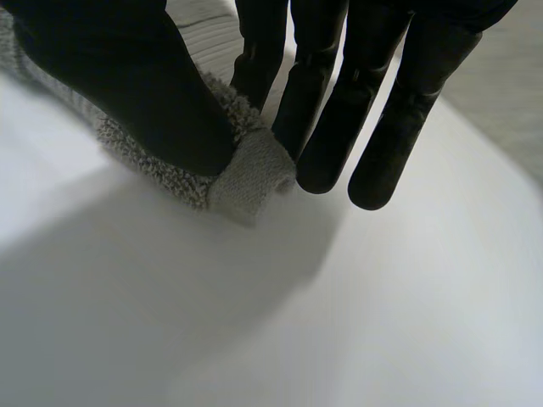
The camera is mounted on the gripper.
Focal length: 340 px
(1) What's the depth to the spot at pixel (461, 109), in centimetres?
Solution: 52.7
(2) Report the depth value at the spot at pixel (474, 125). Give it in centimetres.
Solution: 52.7
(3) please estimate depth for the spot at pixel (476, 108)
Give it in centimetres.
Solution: 51.6
